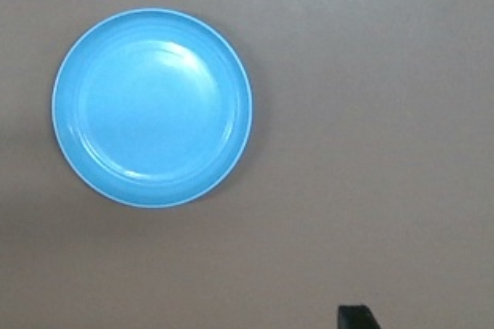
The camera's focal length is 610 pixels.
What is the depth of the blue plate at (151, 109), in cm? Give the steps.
Actual size ≈ 19.8 cm
Opposite edges: (107, 18), (197, 197)
Apparent size = √((197 - 107)² + (197 - 18)²) = 200 px
Distance = focal length · actual size / apparent size = 610 · 19.8 / 200 = 60.4 cm
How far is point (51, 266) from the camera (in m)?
0.642
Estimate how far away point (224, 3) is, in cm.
61.4
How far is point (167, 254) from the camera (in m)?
0.638
